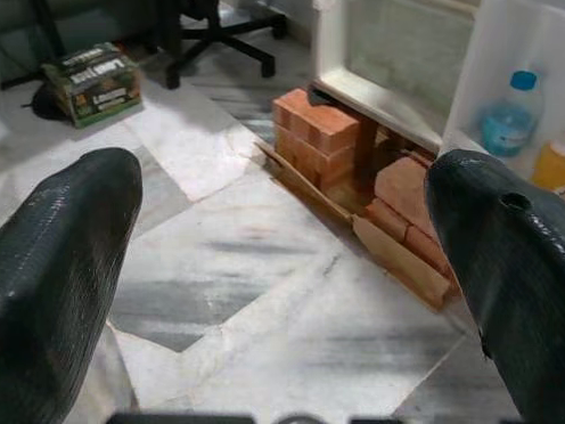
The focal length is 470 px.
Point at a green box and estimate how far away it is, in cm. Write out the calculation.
Position in the image: (93, 82)
Opposite edges: (57, 99), (137, 65)
Apparent span = √((137 - 57)² + (99 - 65)²) = 87 px
Actual span ≈ 24.7 cm
Distance = focal length · actual span / apparent span = 470 · 24.7 / 87 = 133.4 cm
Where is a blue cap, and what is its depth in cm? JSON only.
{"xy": [523, 81], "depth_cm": 59.3}
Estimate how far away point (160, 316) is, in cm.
90.1
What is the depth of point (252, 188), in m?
1.145
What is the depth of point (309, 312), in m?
0.886
